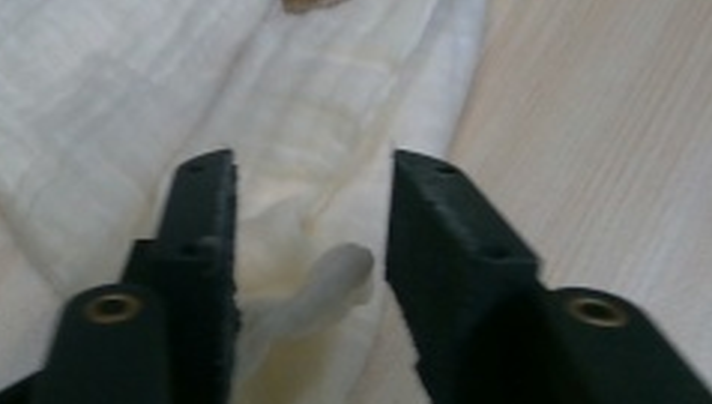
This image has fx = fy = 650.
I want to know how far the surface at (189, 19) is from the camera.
16.8 centimetres
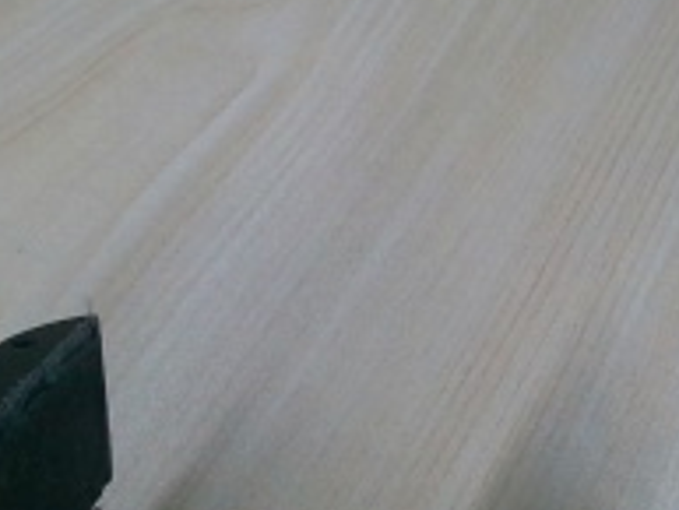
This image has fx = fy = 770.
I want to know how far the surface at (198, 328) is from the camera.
13.2 centimetres
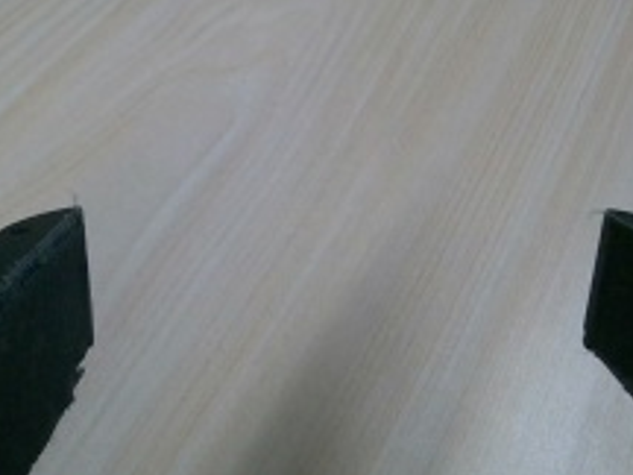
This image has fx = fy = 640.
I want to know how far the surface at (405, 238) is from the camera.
18.4 centimetres
